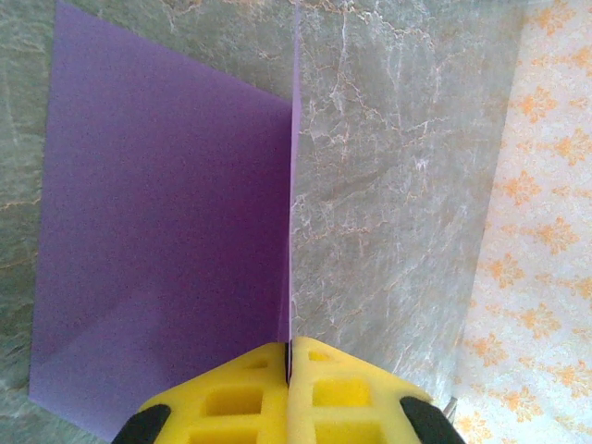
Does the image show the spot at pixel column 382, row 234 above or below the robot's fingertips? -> above
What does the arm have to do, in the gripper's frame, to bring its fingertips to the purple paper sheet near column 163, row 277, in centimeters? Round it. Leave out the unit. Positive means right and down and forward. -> [-4, -1, 2]
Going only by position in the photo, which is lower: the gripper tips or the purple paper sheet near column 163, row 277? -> the gripper tips
